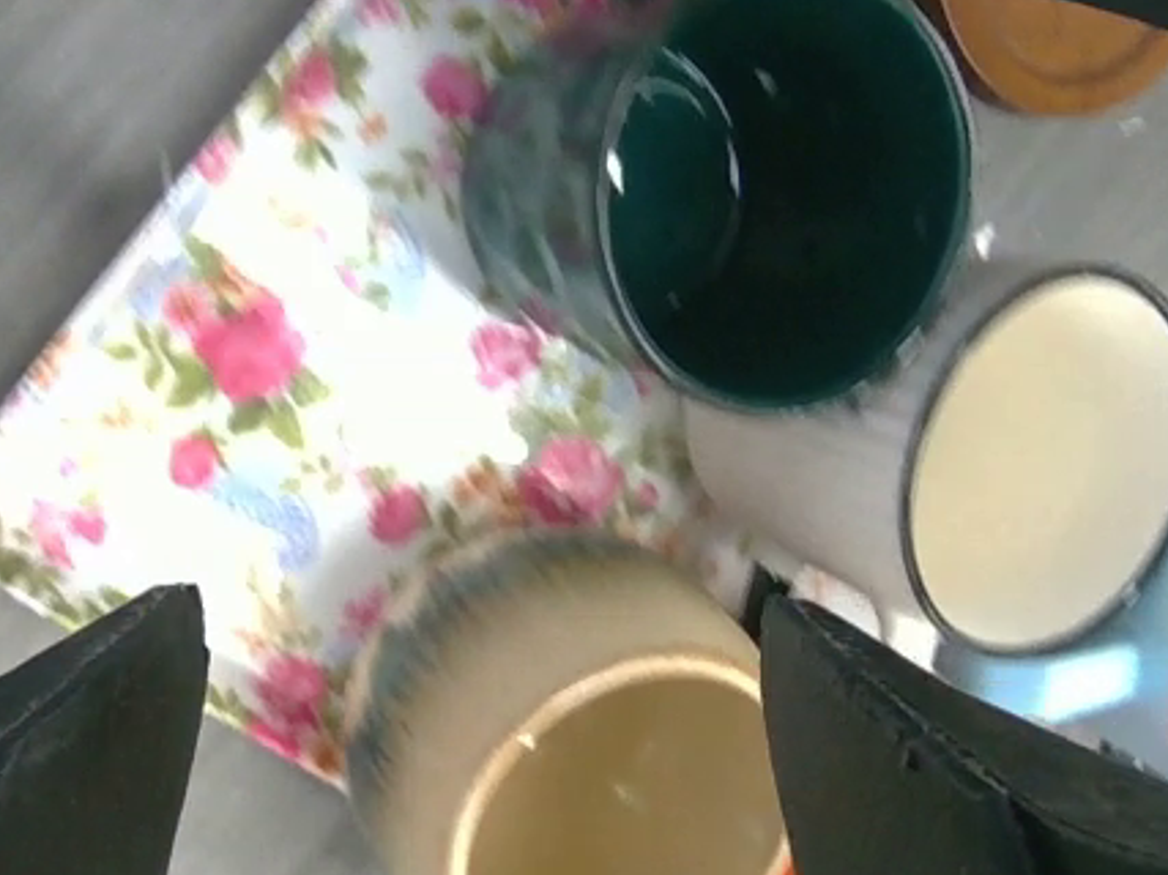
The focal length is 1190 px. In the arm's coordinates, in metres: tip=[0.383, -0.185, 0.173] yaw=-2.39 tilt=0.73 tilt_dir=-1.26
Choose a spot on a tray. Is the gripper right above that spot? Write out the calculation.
Tray: pixel (283, 419)
Spot straight below the gripper: (263, 411)
Offset right in the picture ≈ 0.005 m
Offset up in the picture ≈ -0.002 m
Picture right, in the arm's axes = (cos(yaw), sin(yaw)) = (cos(-2.39), sin(-2.39)) = (-0.731, -0.683)
Picture up, in the arm's axes = (-sin(yaw), cos(yaw)) = (0.683, -0.731)
Move = offset right × picture right + offset up × picture up = 0.005 × (-0.731, -0.683) + (-0.002) × (0.683, -0.731) = (-0.005, -0.002) m
Target = tip + move = (0.383, -0.185) + (-0.005, -0.002) = (0.378, -0.187) m
Length of the move = √((-0.005)² + (-0.002)²) = 0.005 m
Lined up (within 0.02 m)? 0.005 < 0.02, so yes
